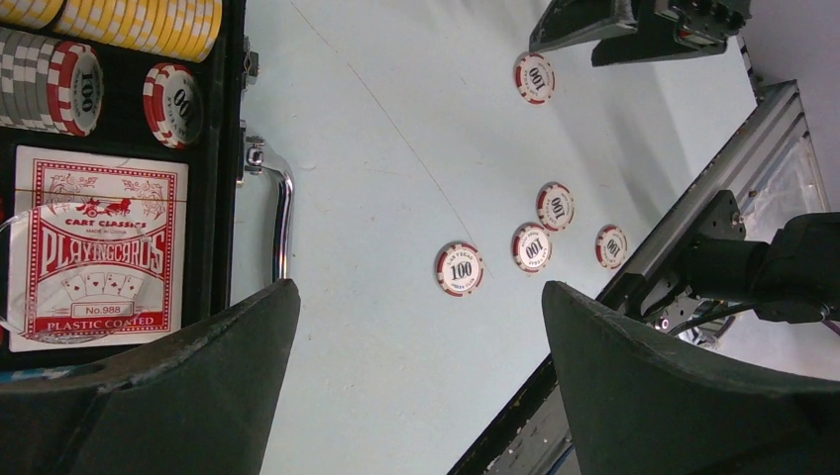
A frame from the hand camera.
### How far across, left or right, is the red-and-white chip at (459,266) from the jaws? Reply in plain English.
The arm's lateral step to align the jaws with the red-and-white chip at (459,266) is 3.0 cm right.

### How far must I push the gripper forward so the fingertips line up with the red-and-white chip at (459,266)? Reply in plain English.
The axial distance from the jaws to the red-and-white chip at (459,266) is 10.5 cm.

